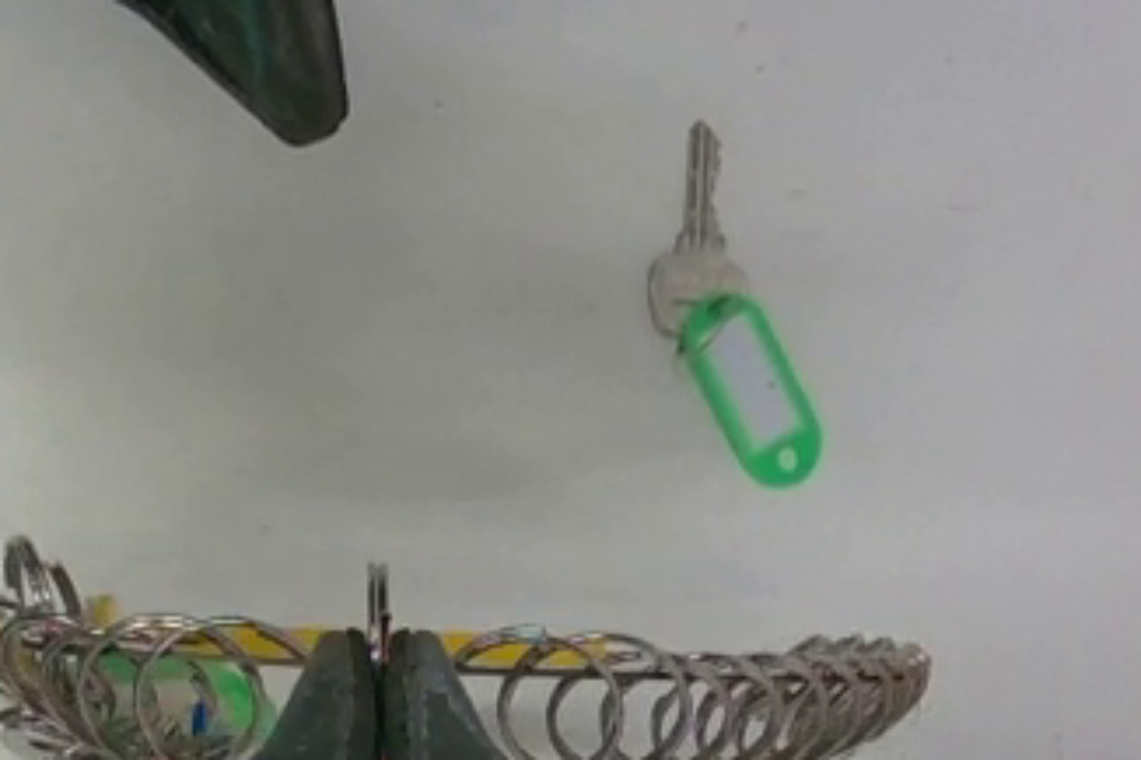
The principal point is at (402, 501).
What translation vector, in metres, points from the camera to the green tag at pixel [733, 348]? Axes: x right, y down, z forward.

(0.077, -0.036, 0.319)

